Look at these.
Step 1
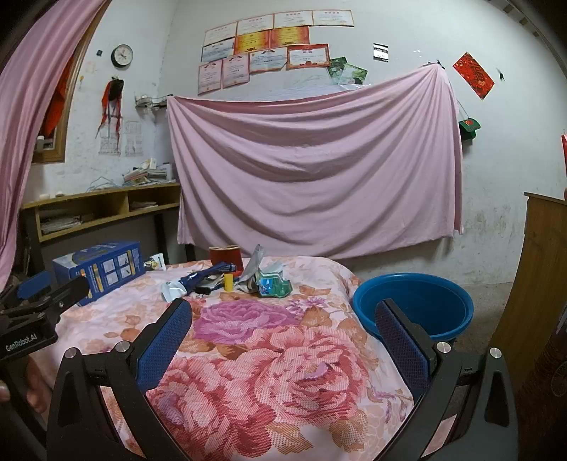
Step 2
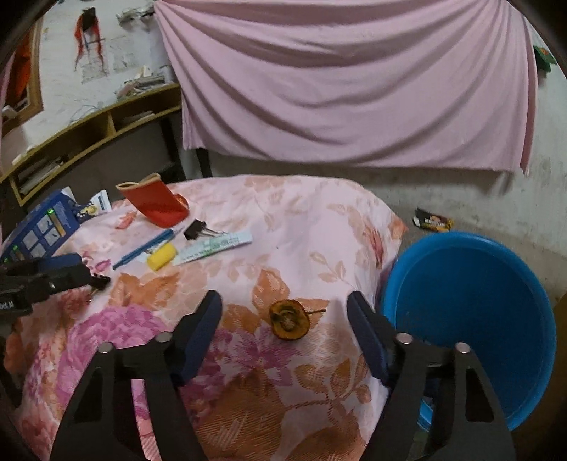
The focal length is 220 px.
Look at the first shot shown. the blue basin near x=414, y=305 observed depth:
46.8 centimeters
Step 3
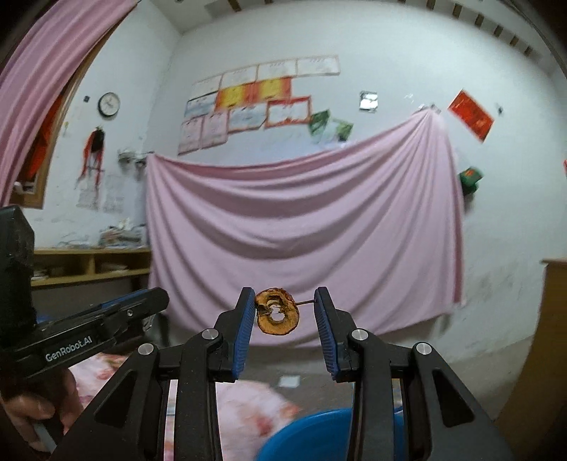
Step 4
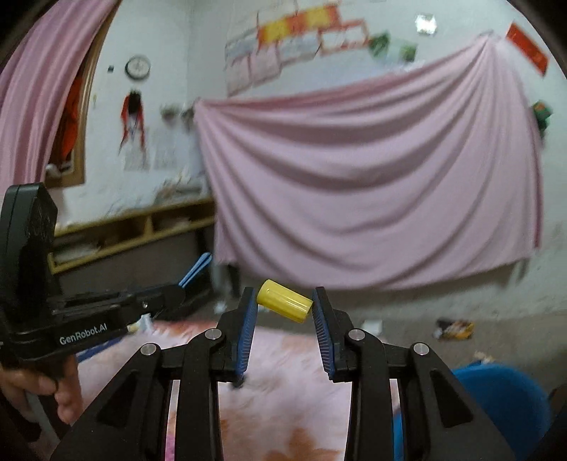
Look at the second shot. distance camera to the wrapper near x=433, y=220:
91.5 centimeters
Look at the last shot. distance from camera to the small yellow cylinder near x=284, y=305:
11.2 centimeters
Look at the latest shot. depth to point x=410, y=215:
82.0 centimeters
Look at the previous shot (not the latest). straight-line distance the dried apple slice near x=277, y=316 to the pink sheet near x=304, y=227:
95.6 centimeters
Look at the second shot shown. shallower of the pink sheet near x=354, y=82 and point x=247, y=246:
point x=247, y=246
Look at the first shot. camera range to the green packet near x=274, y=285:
35.8 centimeters
